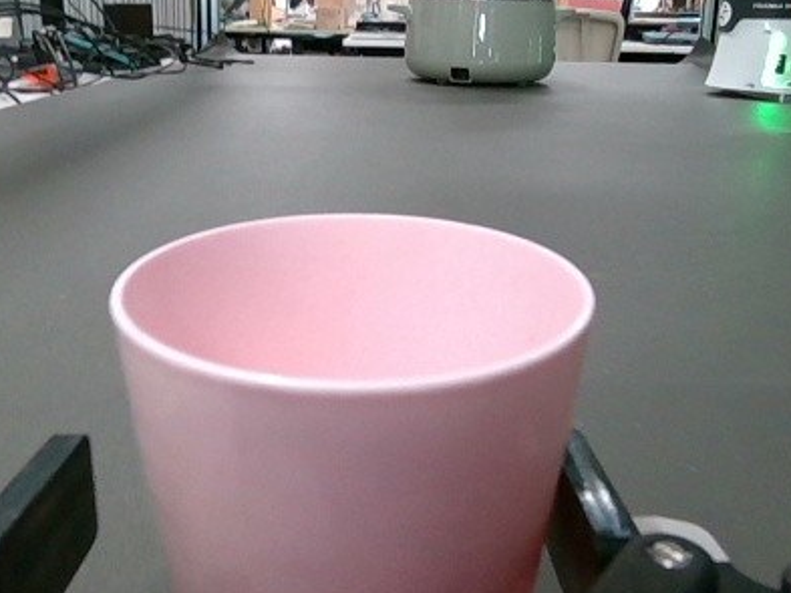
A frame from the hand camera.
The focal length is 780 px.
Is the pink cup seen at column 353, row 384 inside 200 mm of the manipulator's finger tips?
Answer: yes
